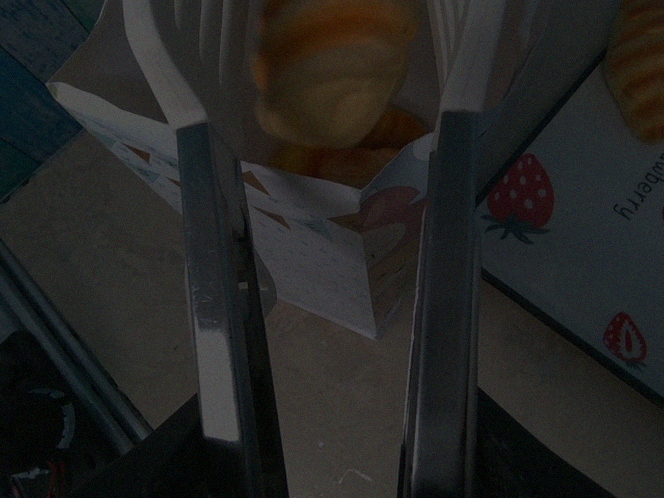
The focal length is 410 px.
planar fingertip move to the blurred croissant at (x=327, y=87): Left by 4mm, then up by 58mm
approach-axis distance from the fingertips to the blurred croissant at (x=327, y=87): 70mm
